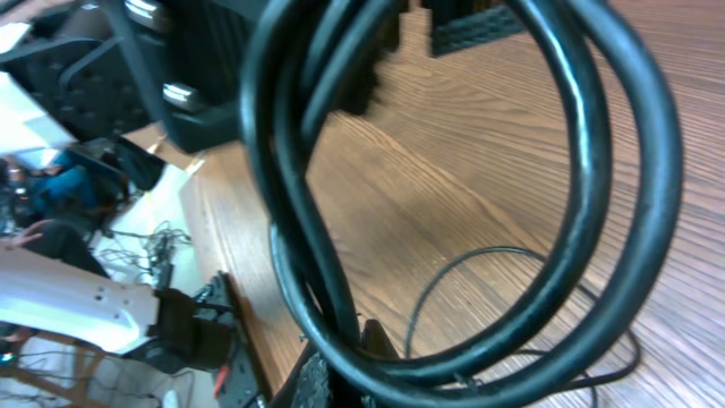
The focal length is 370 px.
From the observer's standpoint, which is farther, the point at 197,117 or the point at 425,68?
the point at 425,68

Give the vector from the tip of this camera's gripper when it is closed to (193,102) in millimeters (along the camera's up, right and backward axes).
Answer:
(63, -47, -10)

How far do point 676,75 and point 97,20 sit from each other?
0.492m

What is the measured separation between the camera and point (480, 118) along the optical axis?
0.485 meters

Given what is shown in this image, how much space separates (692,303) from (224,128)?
0.363 m

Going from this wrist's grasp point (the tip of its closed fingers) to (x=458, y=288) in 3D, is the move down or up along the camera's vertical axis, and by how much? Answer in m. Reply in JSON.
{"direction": "down", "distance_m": 0.059}

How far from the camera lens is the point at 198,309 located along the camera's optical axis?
0.566m

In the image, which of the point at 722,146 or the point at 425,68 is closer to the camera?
the point at 722,146

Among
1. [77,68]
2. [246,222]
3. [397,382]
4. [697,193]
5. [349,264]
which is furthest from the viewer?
[246,222]

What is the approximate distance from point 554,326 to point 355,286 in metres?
0.237

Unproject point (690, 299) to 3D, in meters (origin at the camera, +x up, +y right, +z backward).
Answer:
(-0.077, 0.260, -0.286)

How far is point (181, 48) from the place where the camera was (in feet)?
0.332

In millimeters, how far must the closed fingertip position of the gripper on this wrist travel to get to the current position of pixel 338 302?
21

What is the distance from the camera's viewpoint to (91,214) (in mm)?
3328

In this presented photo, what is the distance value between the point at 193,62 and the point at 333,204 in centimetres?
47.4

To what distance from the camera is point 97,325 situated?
1.272 ft

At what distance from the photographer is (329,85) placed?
0.231 ft

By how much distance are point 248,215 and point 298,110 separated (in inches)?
25.95

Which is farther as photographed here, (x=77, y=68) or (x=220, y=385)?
(x=220, y=385)

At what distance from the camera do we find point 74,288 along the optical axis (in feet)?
1.203

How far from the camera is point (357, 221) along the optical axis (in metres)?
0.530

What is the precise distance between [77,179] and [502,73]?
387.9 centimetres

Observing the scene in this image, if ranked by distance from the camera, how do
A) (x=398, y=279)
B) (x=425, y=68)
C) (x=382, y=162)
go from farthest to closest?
(x=425, y=68), (x=382, y=162), (x=398, y=279)

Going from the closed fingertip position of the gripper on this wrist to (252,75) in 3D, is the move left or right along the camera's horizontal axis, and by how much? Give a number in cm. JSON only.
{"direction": "left", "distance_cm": 2.0}

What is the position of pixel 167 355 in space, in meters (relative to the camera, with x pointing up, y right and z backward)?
(-0.189, -0.237, -0.449)

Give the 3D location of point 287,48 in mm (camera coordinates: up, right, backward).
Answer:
(29, -14, -70)

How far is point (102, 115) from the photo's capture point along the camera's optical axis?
0.677ft
